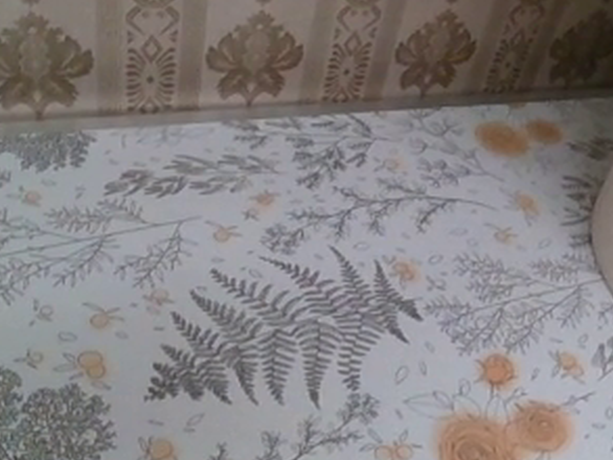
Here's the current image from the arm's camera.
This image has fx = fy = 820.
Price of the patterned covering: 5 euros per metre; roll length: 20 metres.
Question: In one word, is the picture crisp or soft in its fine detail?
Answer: Soft

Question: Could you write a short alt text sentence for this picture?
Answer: A pale surface printed with grey ferns and orange flowers meets a wall with ornate brown and beige wallpaper.

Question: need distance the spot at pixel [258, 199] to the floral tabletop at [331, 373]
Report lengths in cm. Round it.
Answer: 13

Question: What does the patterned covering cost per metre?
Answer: 5 euros per metre

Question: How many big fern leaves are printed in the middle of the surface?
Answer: Just one

